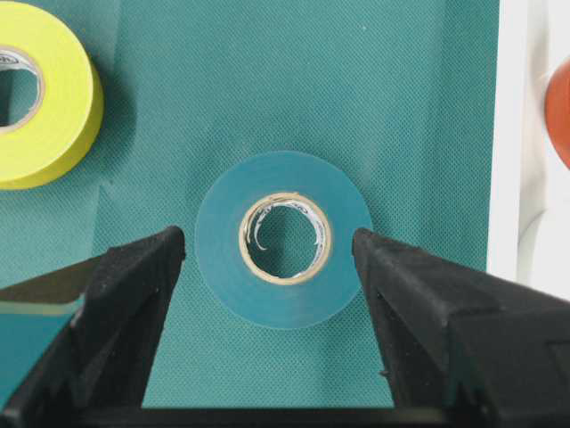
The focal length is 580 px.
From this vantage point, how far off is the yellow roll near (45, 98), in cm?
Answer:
22.8
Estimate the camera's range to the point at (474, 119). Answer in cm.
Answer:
26.0
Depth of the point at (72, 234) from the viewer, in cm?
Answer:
23.9
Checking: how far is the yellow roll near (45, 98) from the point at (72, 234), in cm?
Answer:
5.6
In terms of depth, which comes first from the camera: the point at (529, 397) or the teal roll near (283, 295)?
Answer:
point at (529, 397)
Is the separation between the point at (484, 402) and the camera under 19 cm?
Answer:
Yes
